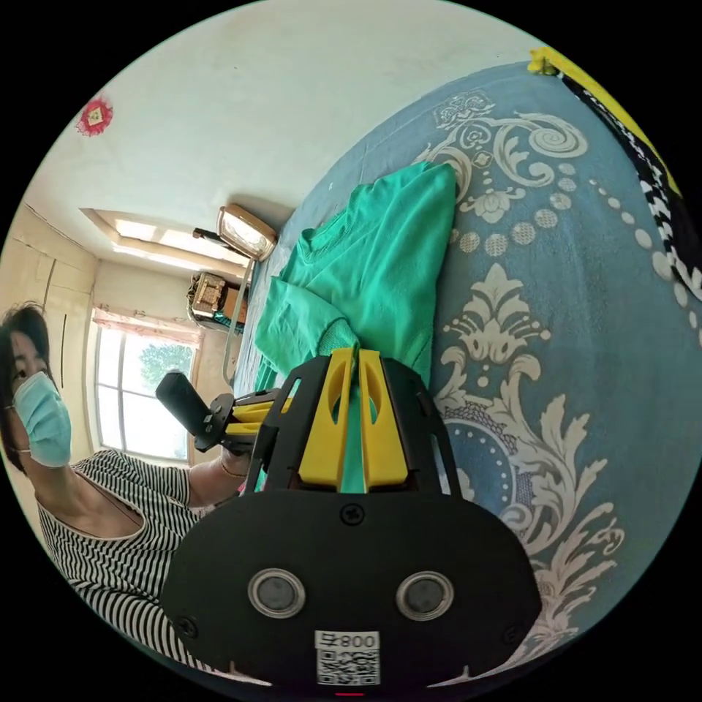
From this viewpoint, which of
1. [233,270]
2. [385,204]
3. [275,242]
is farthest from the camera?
[233,270]

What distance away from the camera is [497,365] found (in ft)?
0.480

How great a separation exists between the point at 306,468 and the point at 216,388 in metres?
4.818

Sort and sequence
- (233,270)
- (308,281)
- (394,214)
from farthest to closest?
(233,270) → (308,281) → (394,214)

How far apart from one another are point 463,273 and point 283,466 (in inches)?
8.64

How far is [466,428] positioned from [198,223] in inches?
81.64

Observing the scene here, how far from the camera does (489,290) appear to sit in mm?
159

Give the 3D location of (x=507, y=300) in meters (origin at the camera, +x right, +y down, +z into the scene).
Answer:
(0.131, -0.048, 0.145)

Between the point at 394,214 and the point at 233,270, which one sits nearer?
the point at 394,214

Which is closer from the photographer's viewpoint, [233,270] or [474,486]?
[474,486]

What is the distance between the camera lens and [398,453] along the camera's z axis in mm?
67

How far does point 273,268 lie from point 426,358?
1.136m

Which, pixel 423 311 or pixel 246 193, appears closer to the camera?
pixel 423 311

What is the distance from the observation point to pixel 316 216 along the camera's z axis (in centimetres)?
61.0

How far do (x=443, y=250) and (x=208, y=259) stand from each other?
3.252 metres

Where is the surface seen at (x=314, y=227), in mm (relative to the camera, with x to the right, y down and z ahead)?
(-136, -435, 610)

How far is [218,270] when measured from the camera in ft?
8.103

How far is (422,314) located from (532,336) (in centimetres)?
10.5

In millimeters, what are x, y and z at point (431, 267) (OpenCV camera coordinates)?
(82, -95, 199)

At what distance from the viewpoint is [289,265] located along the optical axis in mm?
700

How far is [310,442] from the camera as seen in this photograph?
6.8 cm

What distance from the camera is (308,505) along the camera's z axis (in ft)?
0.152

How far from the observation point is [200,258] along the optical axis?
222.1cm
